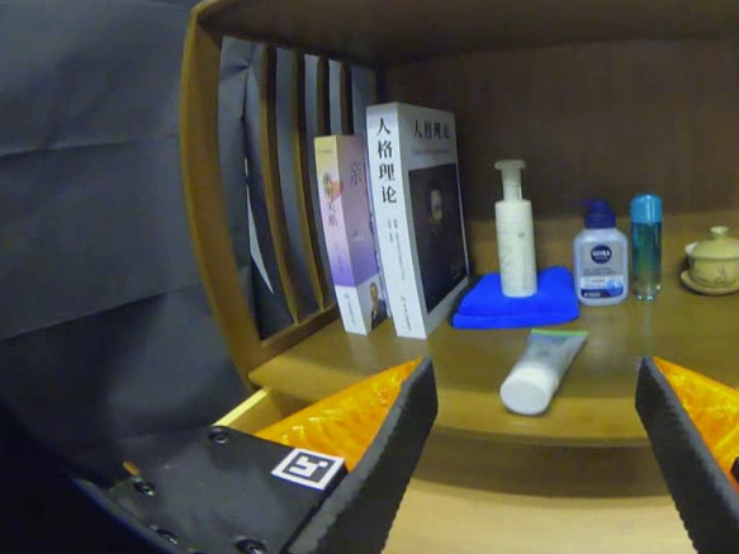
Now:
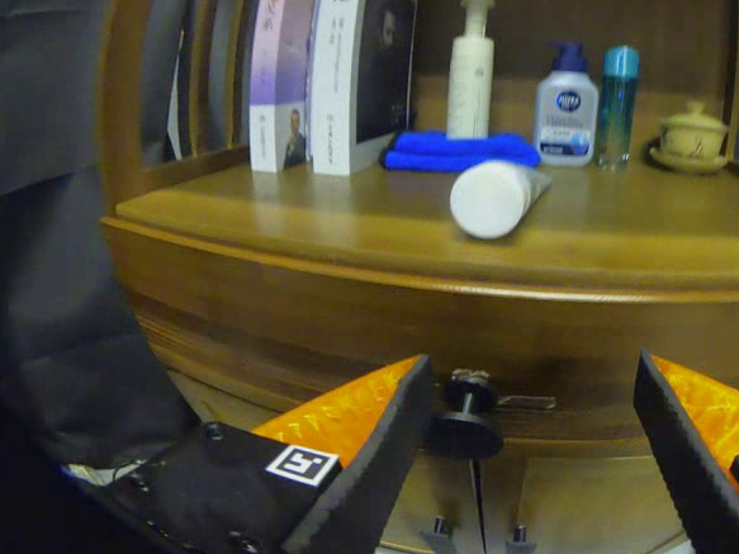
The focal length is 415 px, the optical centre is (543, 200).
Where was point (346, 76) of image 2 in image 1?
[410, 265]
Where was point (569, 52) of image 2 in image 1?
[598, 210]
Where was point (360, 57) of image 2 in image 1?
[417, 243]
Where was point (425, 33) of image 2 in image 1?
[470, 185]
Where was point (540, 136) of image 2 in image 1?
[579, 284]
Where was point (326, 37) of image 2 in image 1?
[385, 234]
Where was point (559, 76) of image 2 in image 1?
[591, 233]
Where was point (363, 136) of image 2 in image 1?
[431, 304]
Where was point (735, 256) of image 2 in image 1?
hidden
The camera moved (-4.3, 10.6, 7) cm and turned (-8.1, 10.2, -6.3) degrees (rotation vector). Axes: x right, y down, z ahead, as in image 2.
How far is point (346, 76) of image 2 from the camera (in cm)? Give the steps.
In image 1: (410, 265)
Lens distortion: too large to triangulate
Depth by eye: about 27.0 cm
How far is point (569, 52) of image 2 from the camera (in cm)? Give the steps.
In image 1: (598, 210)
Lens distortion: too large to triangulate
Depth by eye: about 36.3 cm
